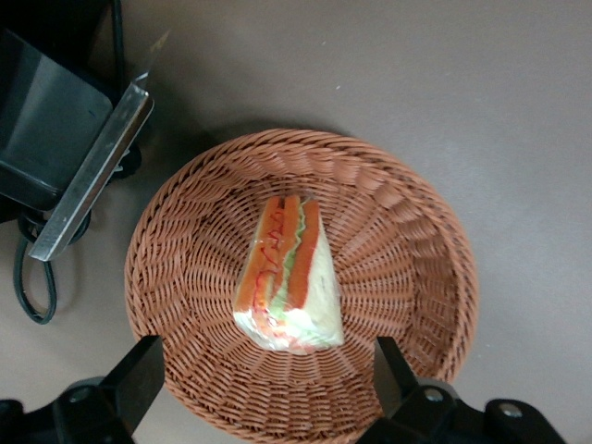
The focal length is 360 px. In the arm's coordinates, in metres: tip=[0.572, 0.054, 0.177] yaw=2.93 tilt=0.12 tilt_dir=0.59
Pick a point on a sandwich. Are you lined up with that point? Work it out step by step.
Sandwich: pixel (289, 277)
Spot straight below the gripper: (284, 293)
Offset right in the picture: about 0.001 m
Offset up in the picture: about 0.003 m
Picture right, in the arm's axes = (cos(yaw), sin(yaw)) = (cos(2.93), sin(2.93)) = (-0.978, 0.210)
Picture up, in the arm's axes = (-sin(yaw), cos(yaw)) = (-0.210, -0.978)
Move = offset right * picture right + offset up * picture up = 0.001 * (-0.978, 0.210) + 0.003 * (-0.210, -0.978) = (-0.002, -0.003) m
New position = tip + move = (0.572, 0.054) + (-0.002, -0.003) = (0.570, 0.051) m
Length of the move = sqrt((-0.002)^2 + (-0.003)^2) = 0.004 m
Lined up (within 0.02 m)? 0.004 < 0.02, so yes
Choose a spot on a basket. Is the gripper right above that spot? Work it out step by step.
Basket: pixel (406, 232)
Spot straight below the gripper: (284, 293)
Offset right in the picture: about 0.092 m
Offset up in the picture: about 0.008 m
Picture right, in the arm's axes = (cos(yaw), sin(yaw)) = (cos(2.93), sin(2.93)) = (-0.978, 0.210)
Picture up, in the arm's axes = (-sin(yaw), cos(yaw)) = (-0.210, -0.978)
Move = offset right * picture right + offset up * picture up = 0.092 * (-0.978, 0.210) + 0.008 * (-0.210, -0.978) = (-0.092, 0.011) m
New position = tip + move = (0.572, 0.054) + (-0.092, 0.011) = (0.480, 0.065) m
Length of the move = sqrt((-0.092)^2 + 0.011^2) = 0.093 m
Lined up (within 0.02 m)? 0.093 >= 0.02, so no
